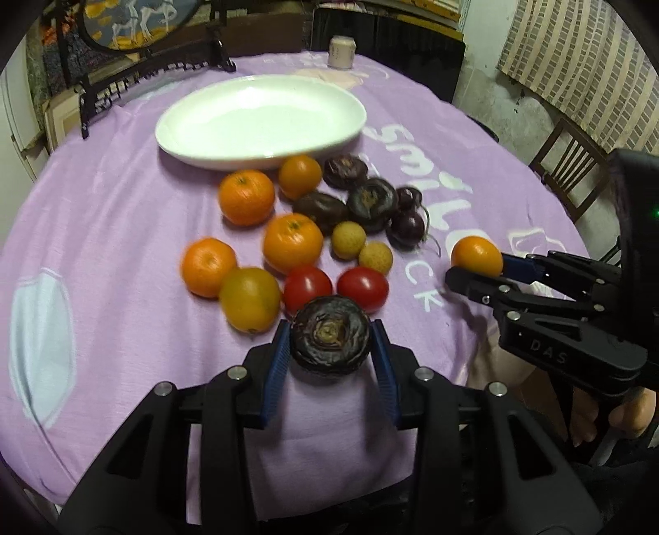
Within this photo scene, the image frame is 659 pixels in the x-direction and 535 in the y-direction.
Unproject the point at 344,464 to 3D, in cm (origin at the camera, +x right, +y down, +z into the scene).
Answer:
(0.8, 10.6, 10.0)

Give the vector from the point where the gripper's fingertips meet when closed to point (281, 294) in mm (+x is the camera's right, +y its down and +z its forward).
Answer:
(-28, -15, 15)

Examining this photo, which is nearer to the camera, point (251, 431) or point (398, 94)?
point (251, 431)

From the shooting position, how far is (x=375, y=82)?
44.1 cm

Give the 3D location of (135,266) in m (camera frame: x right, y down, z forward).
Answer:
(-0.148, 0.004, 0.152)

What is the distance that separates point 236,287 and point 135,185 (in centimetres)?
19.1

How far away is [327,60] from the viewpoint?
543 millimetres

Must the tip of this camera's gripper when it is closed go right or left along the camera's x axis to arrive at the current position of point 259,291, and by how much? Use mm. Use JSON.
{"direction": "left", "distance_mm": 37}

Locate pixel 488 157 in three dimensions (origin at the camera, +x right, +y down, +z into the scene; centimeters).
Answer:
(24.9, -16.3, 31.5)

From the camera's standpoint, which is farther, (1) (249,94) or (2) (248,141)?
(1) (249,94)

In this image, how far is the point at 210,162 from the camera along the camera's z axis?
18.7 centimetres

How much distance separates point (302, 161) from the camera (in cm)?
19.1

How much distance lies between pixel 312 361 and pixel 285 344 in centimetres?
1.4

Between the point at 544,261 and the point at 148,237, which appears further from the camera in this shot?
the point at 148,237

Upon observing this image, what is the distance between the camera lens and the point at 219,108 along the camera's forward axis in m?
0.29

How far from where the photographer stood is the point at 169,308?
0.14 meters

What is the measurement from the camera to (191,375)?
119mm

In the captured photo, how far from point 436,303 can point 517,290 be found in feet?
0.21

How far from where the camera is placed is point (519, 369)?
0.14 metres

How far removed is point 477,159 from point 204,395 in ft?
1.30

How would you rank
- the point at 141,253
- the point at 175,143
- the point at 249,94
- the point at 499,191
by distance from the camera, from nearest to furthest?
the point at 141,253 < the point at 175,143 < the point at 499,191 < the point at 249,94

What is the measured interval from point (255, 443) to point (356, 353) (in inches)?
2.91

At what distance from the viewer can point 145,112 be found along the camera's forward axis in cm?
31.1

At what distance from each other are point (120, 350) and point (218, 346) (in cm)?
7.4

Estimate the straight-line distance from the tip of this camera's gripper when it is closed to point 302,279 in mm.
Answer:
31

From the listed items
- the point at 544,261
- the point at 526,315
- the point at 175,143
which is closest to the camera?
the point at 526,315

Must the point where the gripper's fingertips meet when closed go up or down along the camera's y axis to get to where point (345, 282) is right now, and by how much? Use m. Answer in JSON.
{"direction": "up", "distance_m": 0.022}
